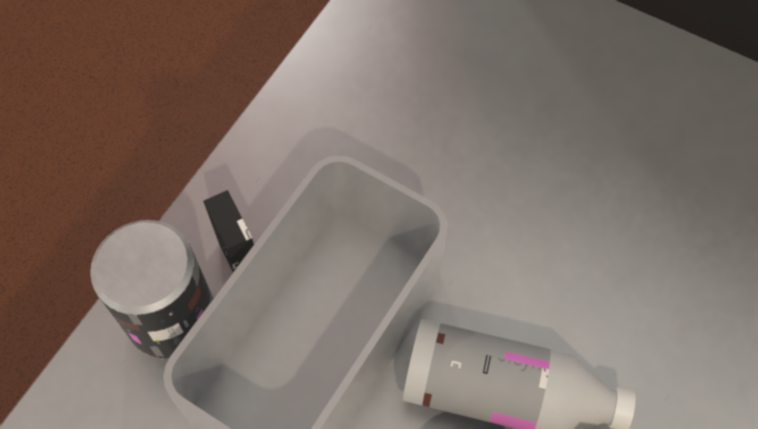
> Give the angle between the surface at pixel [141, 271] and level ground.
Around 0 deg
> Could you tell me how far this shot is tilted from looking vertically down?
Around 27 deg
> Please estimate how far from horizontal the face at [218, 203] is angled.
Around 0 deg
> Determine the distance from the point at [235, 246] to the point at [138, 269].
Around 3.0 inches
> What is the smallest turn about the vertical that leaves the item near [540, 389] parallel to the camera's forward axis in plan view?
Around 76 deg
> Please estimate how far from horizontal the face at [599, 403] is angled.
Around 34 deg
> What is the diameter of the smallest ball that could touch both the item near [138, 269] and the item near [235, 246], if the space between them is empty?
Around 0.9 inches
